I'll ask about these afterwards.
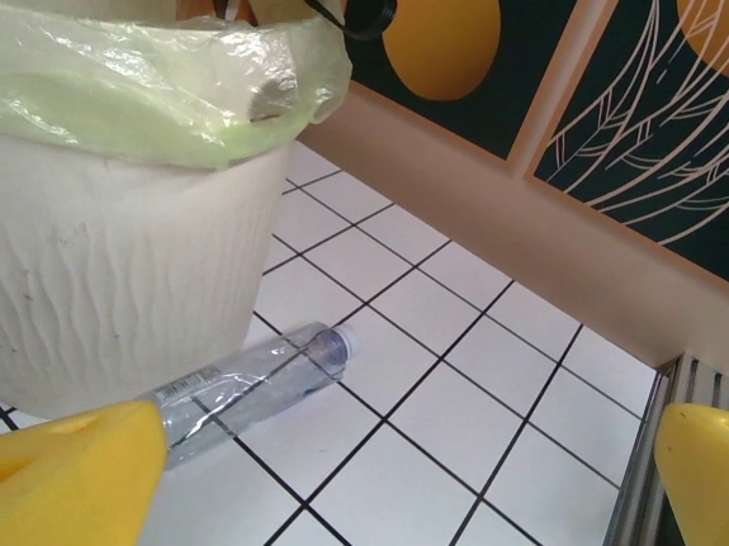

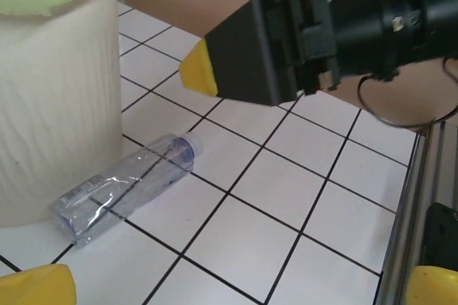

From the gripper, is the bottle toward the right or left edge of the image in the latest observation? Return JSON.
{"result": "left"}

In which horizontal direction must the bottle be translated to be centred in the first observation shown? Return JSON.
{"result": "right"}

